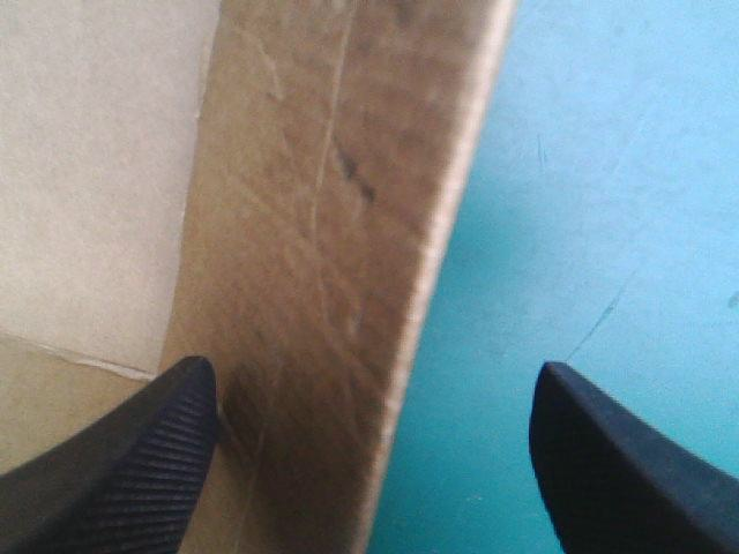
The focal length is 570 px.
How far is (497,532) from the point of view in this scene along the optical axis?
0.672ft

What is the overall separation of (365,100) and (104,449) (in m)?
0.064

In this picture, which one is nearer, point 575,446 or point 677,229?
point 575,446

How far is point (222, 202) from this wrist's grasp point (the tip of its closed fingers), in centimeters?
6.3

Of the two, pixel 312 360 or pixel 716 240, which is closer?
pixel 312 360

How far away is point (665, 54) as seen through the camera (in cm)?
15.8

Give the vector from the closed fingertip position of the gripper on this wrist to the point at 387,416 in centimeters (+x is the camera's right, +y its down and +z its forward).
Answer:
(0.1, -0.8, -3.9)

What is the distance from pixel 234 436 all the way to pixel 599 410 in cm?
7.5

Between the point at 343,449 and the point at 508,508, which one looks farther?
the point at 508,508

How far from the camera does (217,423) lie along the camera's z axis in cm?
12.4

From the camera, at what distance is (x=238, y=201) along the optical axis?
0.134m

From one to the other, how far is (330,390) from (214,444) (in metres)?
0.042

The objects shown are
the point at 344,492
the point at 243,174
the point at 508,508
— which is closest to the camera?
the point at 344,492

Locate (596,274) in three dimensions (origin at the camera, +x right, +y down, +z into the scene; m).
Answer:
(0.070, 0.007, 0.177)

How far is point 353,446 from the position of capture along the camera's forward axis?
0.088 meters

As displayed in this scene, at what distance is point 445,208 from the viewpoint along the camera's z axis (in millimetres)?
76

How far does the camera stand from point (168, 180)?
175 millimetres

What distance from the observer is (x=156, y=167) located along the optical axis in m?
0.174

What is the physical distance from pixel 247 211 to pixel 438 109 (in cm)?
6.5

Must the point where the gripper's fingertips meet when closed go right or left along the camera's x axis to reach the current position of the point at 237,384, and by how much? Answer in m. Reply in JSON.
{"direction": "left", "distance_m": 0.030}

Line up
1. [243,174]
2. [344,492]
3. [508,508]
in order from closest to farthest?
[344,492] → [243,174] → [508,508]

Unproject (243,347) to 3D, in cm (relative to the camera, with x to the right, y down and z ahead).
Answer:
(-2.8, 2.2, 12.6)

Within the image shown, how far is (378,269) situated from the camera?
0.278ft

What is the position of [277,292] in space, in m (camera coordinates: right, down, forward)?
(-0.018, 0.008, 0.112)

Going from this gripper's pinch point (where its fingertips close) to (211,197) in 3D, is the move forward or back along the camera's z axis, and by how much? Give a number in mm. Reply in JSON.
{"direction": "forward", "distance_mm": 30}

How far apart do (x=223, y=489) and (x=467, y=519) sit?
0.110 m

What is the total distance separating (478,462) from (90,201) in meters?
0.154
